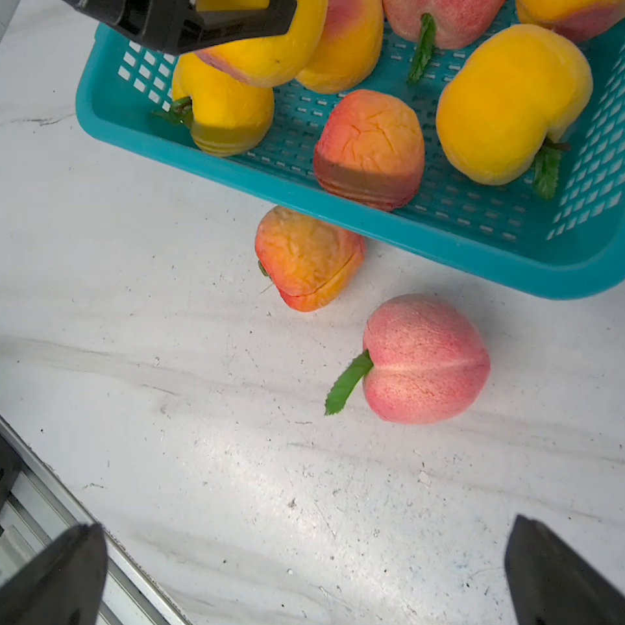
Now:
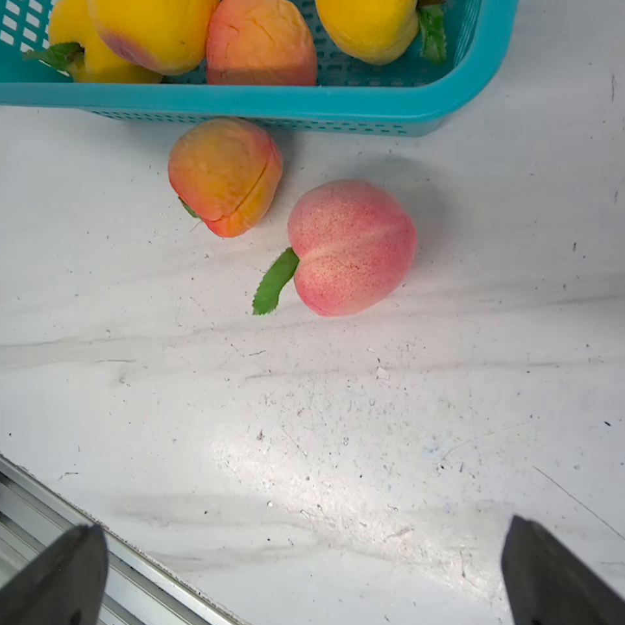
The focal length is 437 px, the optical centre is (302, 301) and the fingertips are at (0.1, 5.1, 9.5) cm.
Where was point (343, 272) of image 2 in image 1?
[418, 395]
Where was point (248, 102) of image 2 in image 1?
[361, 220]
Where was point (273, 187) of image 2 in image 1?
[352, 273]
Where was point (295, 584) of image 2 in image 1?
out of view
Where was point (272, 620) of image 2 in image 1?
out of view
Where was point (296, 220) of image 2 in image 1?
[379, 330]
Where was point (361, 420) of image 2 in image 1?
[395, 517]
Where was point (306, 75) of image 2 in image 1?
[412, 183]
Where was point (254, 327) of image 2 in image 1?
[304, 396]
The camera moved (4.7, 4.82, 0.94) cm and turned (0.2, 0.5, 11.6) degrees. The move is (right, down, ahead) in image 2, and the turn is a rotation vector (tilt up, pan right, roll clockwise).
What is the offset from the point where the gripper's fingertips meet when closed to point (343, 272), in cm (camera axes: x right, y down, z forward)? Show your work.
Match in image 1: (418, 395)
Lens distortion: small, but non-square pixels can throw off triangulation
Estimated depth ≈ 22.8 cm
Right of the camera = (x - centre x) * depth / focal length = (343 - 302) * 22.8 / 437 = 2.1 cm
Down from the camera = (y - centre y) * depth / focal length = (272 - 301) * 22.8 / 437 = -1.5 cm
From the fingertips = (right, down, depth) - fingertips = (2.1, -1.5, 22.8) - (0.1, 5.1, 9.5) = (2.0, -6.6, 13.3) cm
Would the fingertips close on that exact spot? no
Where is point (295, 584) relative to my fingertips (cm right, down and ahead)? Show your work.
Match in image 1: out of view, so can't triangulate
Estimated depth ≈ 28.5 cm
Right of the camera ≈ -0.4 cm
Down from the camera ≈ 17.2 cm
From the fingertips = (right, down, depth) - fingertips = (-0.4, 17.2, 28.5) - (0.1, 5.1, 9.5) = (-0.5, 12.1, 19.0) cm
Would the fingertips close on that exact spot? no
